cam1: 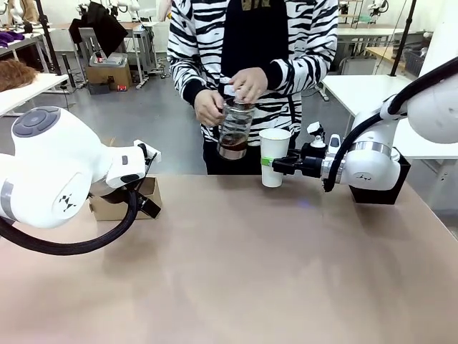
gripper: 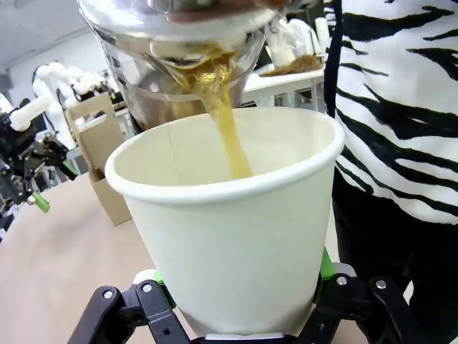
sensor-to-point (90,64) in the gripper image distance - 195 inches
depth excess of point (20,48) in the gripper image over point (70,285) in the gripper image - 128 inches
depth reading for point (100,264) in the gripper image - 14 inches
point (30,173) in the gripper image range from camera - 14 inches
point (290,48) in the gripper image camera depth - 119 inches
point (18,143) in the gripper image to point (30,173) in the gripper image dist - 2 inches
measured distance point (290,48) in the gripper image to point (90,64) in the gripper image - 178 inches
